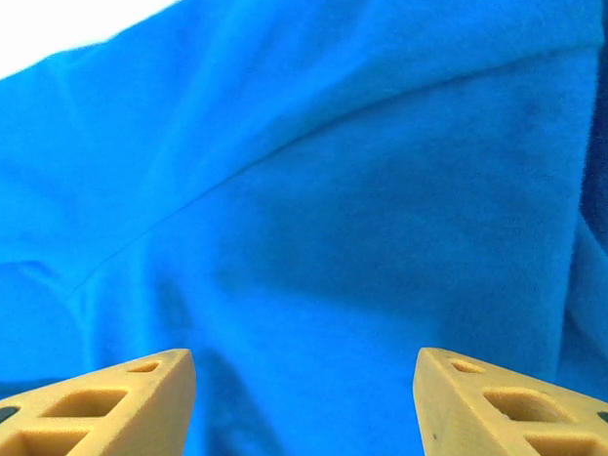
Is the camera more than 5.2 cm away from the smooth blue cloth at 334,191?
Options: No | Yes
Yes
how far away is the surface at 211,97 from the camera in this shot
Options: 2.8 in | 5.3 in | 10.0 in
5.3 in
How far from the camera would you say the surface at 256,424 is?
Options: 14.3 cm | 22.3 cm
14.3 cm
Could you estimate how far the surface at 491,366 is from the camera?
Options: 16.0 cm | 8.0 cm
8.0 cm
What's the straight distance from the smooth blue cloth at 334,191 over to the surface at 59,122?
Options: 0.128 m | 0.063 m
0.128 m
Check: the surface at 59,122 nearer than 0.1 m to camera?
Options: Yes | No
No
